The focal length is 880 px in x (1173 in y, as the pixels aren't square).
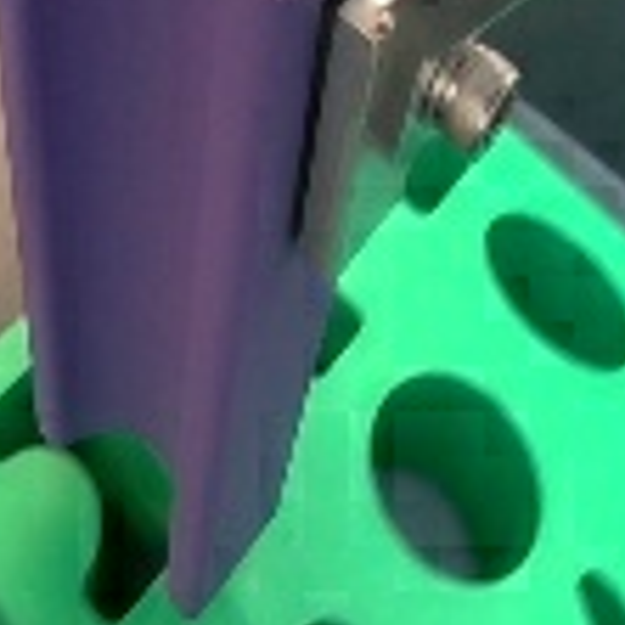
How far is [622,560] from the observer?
0.28 meters

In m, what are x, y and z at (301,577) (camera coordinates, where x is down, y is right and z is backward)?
(0.055, -0.004, -0.254)

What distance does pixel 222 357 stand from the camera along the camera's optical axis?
140mm

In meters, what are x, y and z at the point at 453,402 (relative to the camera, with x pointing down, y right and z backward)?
(0.022, 0.045, -0.303)

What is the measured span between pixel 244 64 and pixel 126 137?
0.05 meters

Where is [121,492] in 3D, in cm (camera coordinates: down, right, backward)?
(4.4, -6.2, -28.1)

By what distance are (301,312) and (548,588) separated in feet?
0.49

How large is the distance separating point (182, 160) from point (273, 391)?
36mm

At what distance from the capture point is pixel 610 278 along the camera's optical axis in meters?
0.33

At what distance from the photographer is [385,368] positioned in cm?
29.0

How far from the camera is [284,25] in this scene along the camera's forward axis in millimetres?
99

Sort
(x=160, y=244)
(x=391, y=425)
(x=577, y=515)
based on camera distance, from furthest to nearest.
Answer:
(x=391, y=425) > (x=577, y=515) > (x=160, y=244)

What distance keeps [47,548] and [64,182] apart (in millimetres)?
109

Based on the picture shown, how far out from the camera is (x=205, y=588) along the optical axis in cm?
20.3

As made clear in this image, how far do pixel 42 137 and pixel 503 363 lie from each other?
7.54 inches

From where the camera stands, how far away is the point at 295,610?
0.25m

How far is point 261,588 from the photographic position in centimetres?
24.9

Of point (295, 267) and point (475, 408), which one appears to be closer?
point (295, 267)

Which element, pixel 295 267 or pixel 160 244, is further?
pixel 160 244

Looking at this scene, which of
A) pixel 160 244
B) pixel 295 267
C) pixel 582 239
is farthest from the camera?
pixel 582 239

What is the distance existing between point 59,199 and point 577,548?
185mm

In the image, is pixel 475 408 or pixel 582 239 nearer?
pixel 475 408

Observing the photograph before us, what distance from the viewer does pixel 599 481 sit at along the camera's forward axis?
0.957ft
